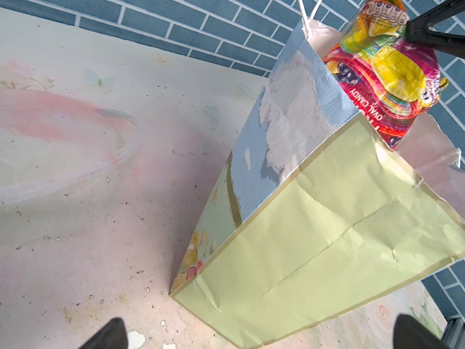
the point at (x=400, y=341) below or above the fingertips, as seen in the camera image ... below
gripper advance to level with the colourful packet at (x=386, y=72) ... 16.6 cm
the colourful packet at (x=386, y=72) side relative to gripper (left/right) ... right
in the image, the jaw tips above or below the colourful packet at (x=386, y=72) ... below
